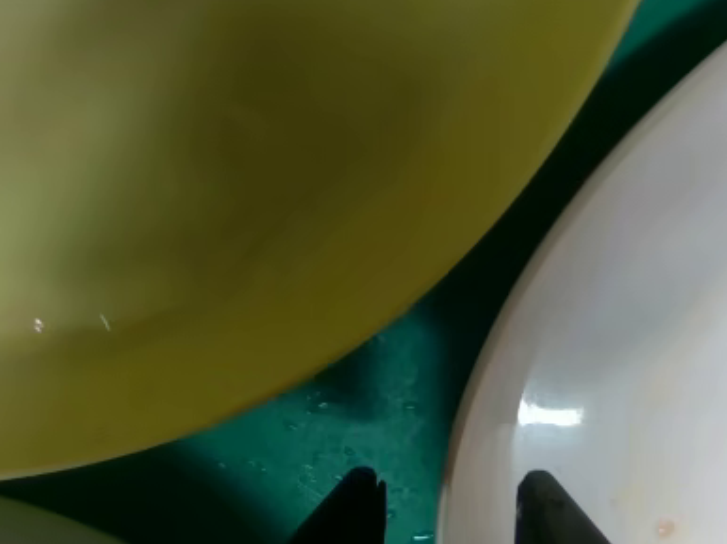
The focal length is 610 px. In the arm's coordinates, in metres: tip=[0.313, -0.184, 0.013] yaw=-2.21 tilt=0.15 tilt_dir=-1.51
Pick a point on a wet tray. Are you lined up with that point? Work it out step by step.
Wet tray: at (317, 450)
Spot straight below the gripper: (438, 453)
Error right in the picture ≈ -0.020 m
Error up in the picture ≈ -0.003 m
Picture right, in the arm's axes = (cos(yaw), sin(yaw)) = (cos(-2.21), sin(-2.21)) = (-0.597, -0.803)
Picture up, in the arm's axes = (-sin(yaw), cos(yaw)) = (0.803, -0.597)
Move = error right * picture right + error up * picture up = -0.020 * (-0.597, -0.803) + (-0.003) * (0.803, -0.597) = (0.010, 0.018) m
Target = tip + move = (0.313, -0.184) + (0.010, 0.018) = (0.323, -0.166) m
Length of the move = sqrt(0.010^2 + 0.018^2) = 0.021 m
Lined up (within 0.02 m)? 0.021 >= 0.02, so no
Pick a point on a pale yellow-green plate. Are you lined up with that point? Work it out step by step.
Pale yellow-green plate: at (185, 187)
Spot straight below the gripper: (438, 453)
Error right in the picture ≈ -0.037 m
Error up in the picture ≈ 0.046 m
Picture right, in the arm's axes = (cos(yaw), sin(yaw)) = (cos(-2.21), sin(-2.21)) = (-0.597, -0.803)
Picture up, in the arm's axes = (-sin(yaw), cos(yaw)) = (0.803, -0.597)
Move = error right * picture right + error up * picture up = -0.037 * (-0.597, -0.803) + 0.046 * (0.803, -0.597) = (0.059, 0.002) m
Target = tip + move = (0.313, -0.184) + (0.059, 0.002) = (0.372, -0.182) m
Length of the move = sqrt(0.059^2 + 0.002^2) = 0.059 m
Lined up (within 0.02 m)? 0.059 >= 0.02, so no
